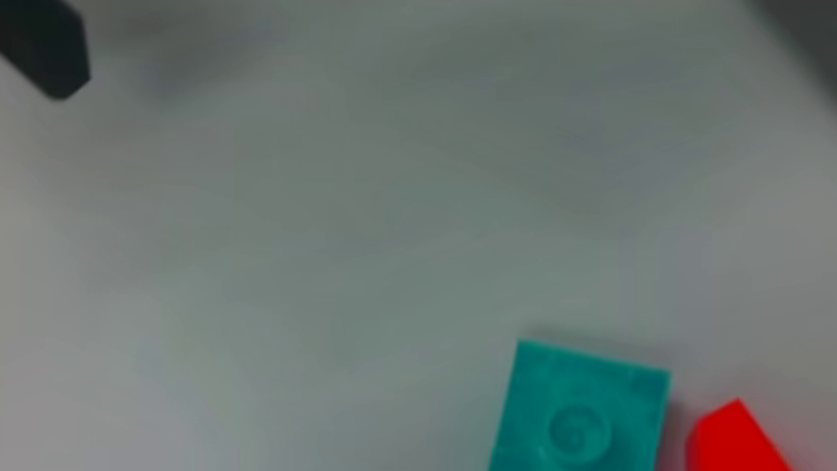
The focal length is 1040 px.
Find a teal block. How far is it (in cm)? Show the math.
Pixel: (578, 442)
Endpoints: (502, 418), (657, 450)
Span in pixels = √((657 - 502)² + (450 - 418)²) = 158 px
Actual span ≈ 3.2 cm
Depth = focal length · actual span / span in pixels = 1040 · 3.2 / 158 = 21.1 cm
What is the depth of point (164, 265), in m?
0.245
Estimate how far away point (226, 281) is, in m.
0.242
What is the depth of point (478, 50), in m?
0.260
